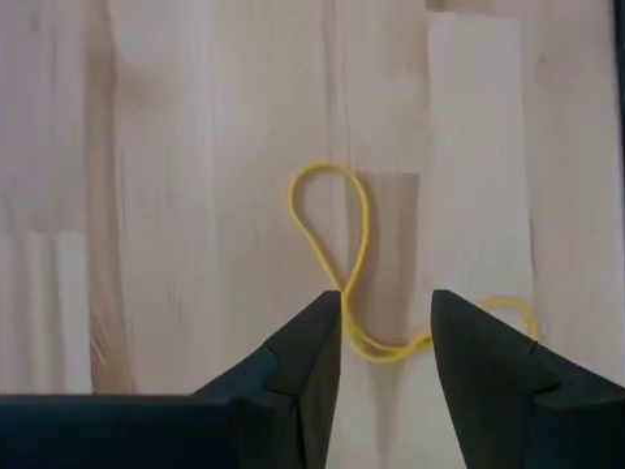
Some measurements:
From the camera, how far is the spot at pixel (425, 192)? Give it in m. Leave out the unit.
0.171
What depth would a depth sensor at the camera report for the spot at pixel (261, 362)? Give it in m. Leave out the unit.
0.068
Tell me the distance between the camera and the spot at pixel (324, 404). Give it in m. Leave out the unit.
0.078
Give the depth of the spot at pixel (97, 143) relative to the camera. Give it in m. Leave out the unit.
0.157
